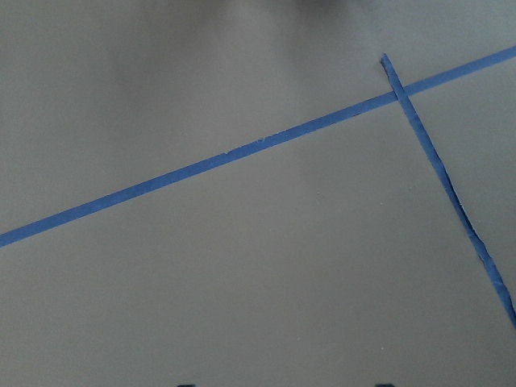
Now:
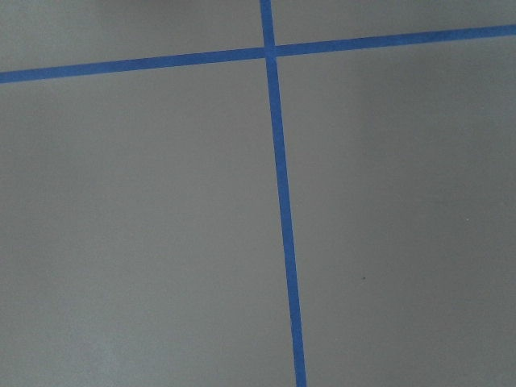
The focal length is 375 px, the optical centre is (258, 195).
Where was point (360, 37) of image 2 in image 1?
[57, 213]
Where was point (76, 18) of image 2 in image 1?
out of view
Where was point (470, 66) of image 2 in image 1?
[186, 209]
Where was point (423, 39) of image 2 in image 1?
[127, 196]
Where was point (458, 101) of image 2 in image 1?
[183, 249]
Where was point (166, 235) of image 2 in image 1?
out of view
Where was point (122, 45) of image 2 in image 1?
out of view
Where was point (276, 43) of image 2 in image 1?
out of view
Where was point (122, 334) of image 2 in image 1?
out of view
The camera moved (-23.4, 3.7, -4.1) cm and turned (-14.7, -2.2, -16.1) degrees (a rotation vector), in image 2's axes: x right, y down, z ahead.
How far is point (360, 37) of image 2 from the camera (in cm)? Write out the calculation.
In image 1: (57, 213)
Lens distortion: small
With the camera's turn undone = (57, 213) rotated by (14.7, 2.2, 16.1) degrees = (84, 61)
Shift in x = 84 - 360 = -276 px
Pixels from centre = 84 - 258 = -174 px
Depth = (focal length · move right - pixels from centre · move ahead) / shift = (375 · (-23.4) - (-174) · (-4.1)) / (-276) = (-8775 - 713.4) / (-276) = -9488.4 / (-276) = 34.4 cm
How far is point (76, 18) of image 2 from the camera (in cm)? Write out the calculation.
In image 1: out of view, so can't triangulate
Estimated depth ≈ 33.9 cm
